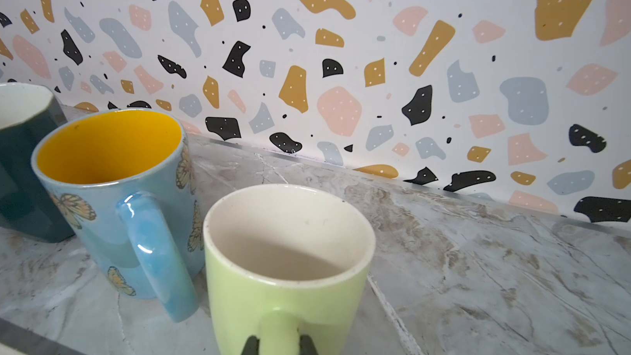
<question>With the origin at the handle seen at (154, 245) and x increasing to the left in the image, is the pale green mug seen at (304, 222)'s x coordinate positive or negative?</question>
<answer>negative</answer>
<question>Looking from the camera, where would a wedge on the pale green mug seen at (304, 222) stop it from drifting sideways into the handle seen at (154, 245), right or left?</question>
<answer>left</answer>
